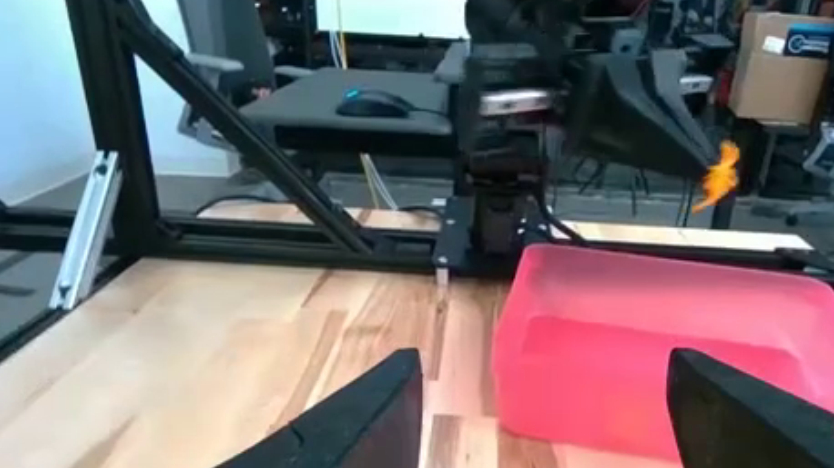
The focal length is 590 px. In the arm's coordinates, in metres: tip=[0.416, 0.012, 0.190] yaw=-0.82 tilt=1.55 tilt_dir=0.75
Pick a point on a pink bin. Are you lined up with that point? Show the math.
Pink bin: pixel (603, 308)
Where the gripper would land if lowered straight down: below the picture
Error right in the picture ≈ 0.097 m
Error up in the picture ≈ 0.391 m
Picture right, in the arm's axes = (cos(yaw), sin(yaw)) = (cos(-0.82), sin(-0.82)) = (0.682, -0.731)
Picture up, in the arm's axes = (-sin(yaw), cos(yaw)) = (0.731, 0.682)
Move = error right * picture right + error up * picture up = 0.097 * (0.682, -0.731) + 0.391 * (0.731, 0.682) = (0.352, 0.196) m
New position = tip + move = (0.416, 0.012) + (0.352, 0.196) = (0.768, 0.208) m
Distance to move = sqrt(0.352^2 + 0.196^2) = 0.403 m
Lined up (within 0.02 m)? 0.403 >= 0.02, so no
